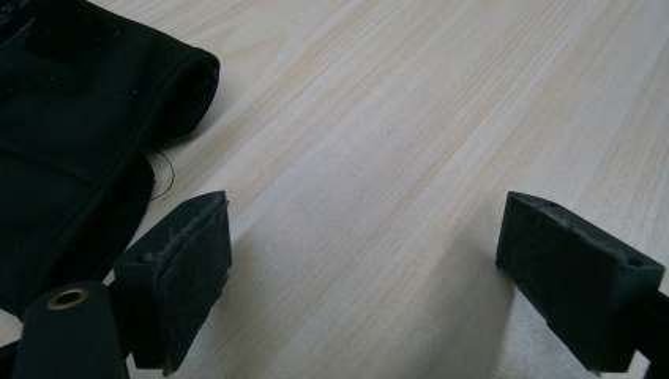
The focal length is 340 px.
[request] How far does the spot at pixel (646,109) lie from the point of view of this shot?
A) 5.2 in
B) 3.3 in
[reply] A)
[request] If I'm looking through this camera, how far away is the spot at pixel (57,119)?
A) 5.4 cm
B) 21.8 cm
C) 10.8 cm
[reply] C)
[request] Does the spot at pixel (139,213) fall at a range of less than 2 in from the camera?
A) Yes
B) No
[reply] B)
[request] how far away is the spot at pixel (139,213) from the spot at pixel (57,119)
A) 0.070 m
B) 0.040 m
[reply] B)
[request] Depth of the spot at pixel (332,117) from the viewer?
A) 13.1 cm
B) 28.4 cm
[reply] A)
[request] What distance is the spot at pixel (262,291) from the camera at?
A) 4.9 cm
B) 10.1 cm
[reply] B)
